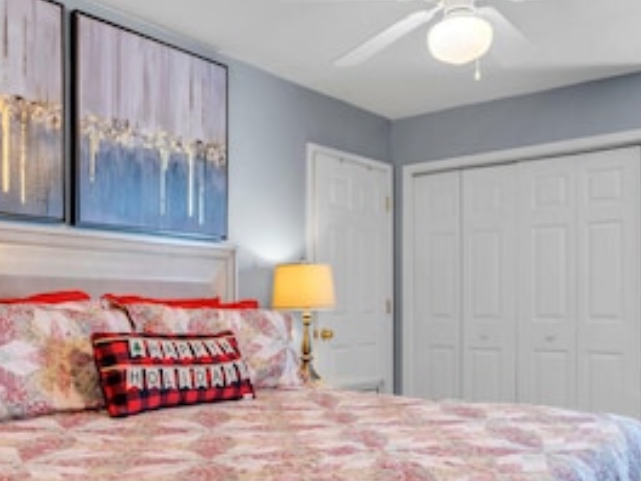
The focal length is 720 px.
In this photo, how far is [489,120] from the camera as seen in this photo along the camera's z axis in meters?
4.98

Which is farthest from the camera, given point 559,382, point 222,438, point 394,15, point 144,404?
point 559,382

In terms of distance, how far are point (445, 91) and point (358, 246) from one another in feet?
3.76

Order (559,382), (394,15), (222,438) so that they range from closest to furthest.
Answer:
(222,438) → (394,15) → (559,382)

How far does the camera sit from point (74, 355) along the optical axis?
8.09ft

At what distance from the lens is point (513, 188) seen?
486cm

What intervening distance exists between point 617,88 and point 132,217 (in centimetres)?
295

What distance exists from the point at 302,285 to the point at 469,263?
1.56 metres

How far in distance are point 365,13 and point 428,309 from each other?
234 centimetres

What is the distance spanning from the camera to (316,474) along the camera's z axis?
153 cm

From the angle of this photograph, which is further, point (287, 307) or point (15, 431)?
point (287, 307)

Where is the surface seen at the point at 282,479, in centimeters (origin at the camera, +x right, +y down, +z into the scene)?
(-8, 51, 149)

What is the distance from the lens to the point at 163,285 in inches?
137

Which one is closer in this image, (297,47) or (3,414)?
(3,414)

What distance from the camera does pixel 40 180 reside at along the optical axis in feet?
10.2

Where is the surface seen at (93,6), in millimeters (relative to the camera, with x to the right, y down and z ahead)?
(-1023, -1031, 3409)

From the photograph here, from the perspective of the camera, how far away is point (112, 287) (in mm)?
3257

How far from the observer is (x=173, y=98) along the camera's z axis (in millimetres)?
3717

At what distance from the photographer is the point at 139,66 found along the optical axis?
3.57 metres

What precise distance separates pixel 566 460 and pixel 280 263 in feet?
8.97

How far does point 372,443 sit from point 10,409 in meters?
1.15

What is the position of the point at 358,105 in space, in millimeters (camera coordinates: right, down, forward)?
(255, -889, 5088)
